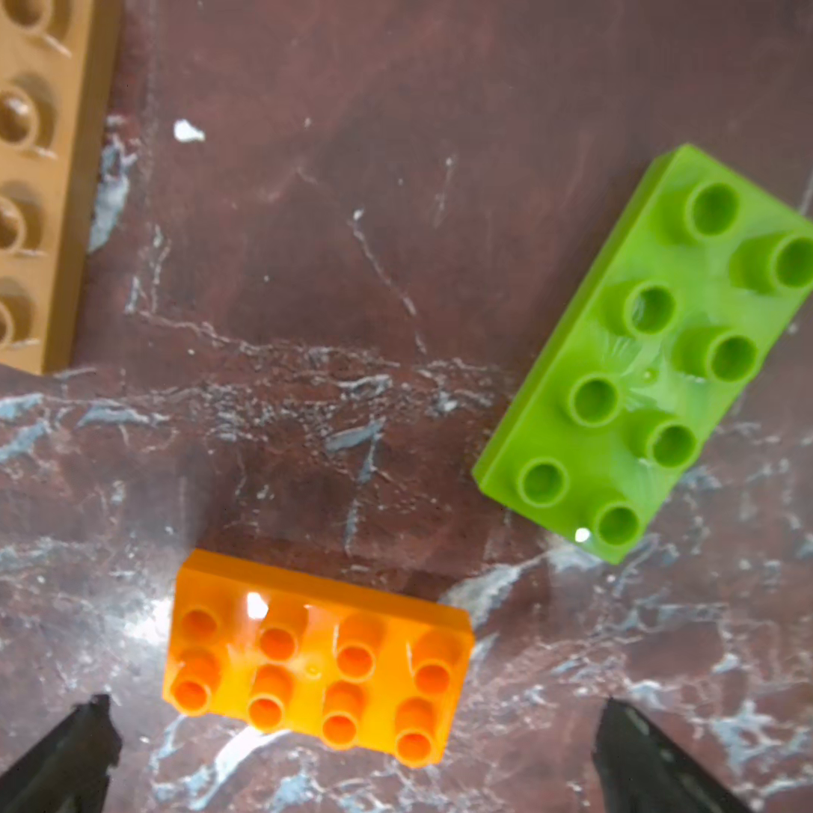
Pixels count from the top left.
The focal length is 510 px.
[request] Turn the picture a quarter turn counterclockwise: would the lime-green brick at (709, 266) be above or below the orange brick at (300, 652)?
[reply] above
[request] Which side of the lime-green brick at (709, 266), left or right in the camera view, faces away from the orange brick at (300, 652)?
[reply] right
